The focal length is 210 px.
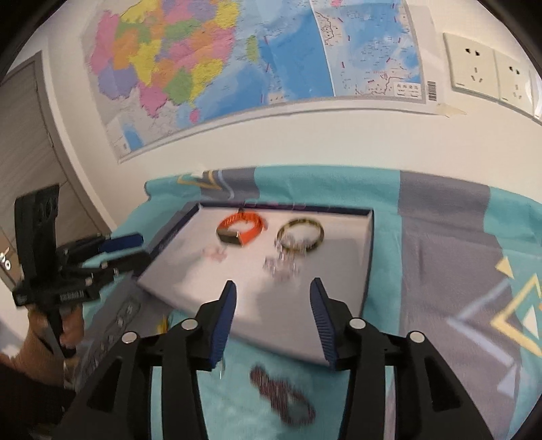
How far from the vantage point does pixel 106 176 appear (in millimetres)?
756

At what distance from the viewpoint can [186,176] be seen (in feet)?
1.542

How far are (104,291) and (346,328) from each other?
1.372 feet

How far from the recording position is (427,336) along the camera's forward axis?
13.2 centimetres

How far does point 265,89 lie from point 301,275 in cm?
28.4

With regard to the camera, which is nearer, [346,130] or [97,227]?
[346,130]

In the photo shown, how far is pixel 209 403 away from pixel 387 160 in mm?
380

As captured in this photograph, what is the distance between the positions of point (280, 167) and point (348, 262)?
0.214 metres

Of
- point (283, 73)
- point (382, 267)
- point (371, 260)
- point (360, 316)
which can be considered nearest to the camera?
point (360, 316)

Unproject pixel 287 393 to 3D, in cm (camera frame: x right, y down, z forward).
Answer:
(1.3, 13.4, 13.7)

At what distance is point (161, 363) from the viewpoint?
61 millimetres

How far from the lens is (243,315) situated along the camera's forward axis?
0.679 feet

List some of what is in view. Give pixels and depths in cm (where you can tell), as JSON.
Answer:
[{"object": "orange wristband", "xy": [242, 228]}, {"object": "green-and-yellow bangle", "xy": [301, 233]}, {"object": "clear bead bracelet", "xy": [280, 266]}, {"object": "shallow white tray", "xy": [352, 288], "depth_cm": 19.9}]

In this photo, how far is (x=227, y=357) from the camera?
0.174 metres

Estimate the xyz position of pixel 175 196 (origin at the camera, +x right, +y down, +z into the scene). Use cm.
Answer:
(-26.3, -10.3, 51.9)

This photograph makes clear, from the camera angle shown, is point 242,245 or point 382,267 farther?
point 242,245

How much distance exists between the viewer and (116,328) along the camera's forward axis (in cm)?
22.3

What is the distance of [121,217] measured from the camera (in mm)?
1010
